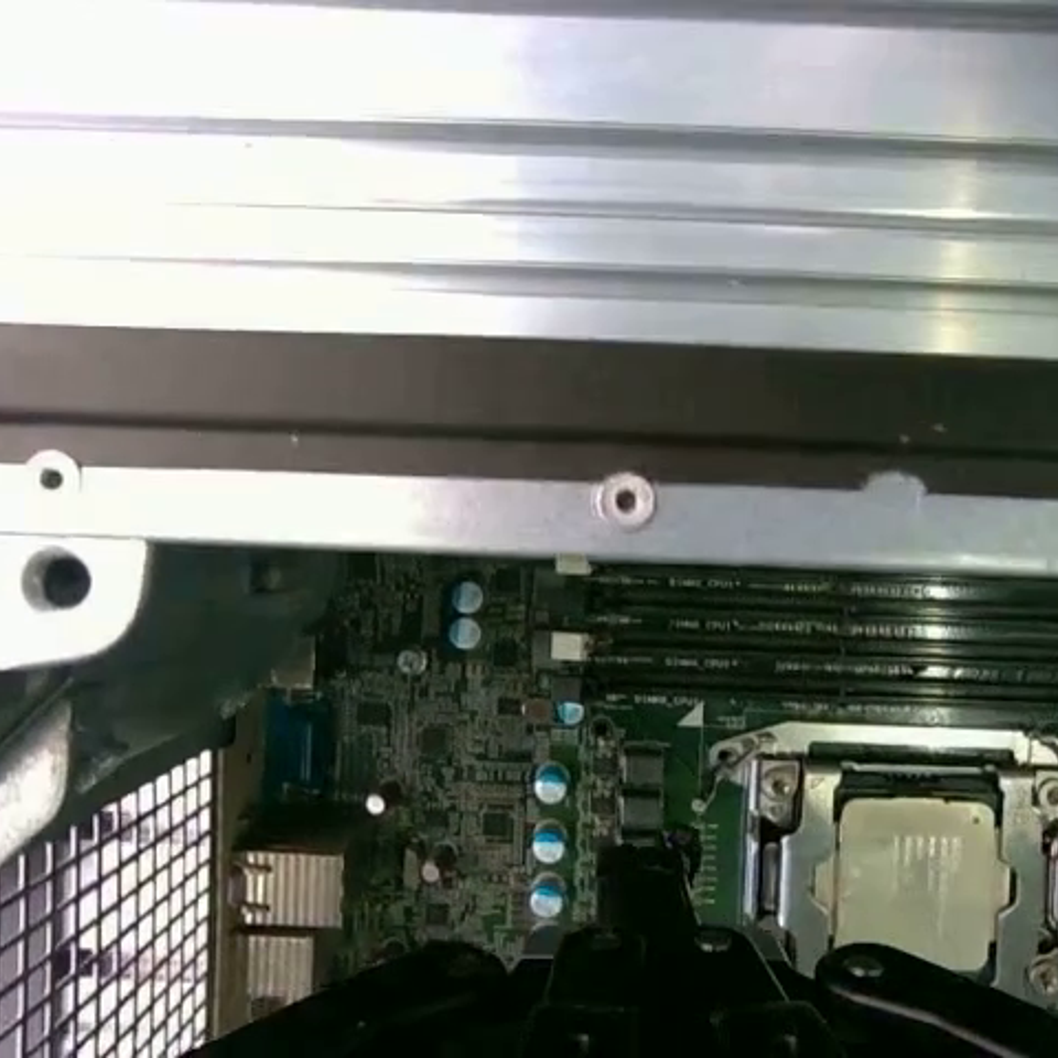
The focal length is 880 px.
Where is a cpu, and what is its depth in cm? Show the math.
Position in the image: (920, 880)
Opposite edges: (835, 870), (1005, 891)
Apparent span = √((1005 − 835)² + (891 − 870)²) = 171 px
True span ≈ 4.4 cm
Distance = focal length × true span / apparent span = 880 × 4.4 / 171 = 22.6 cm
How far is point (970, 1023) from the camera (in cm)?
10.0
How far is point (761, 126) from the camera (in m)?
0.238
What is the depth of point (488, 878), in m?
0.227
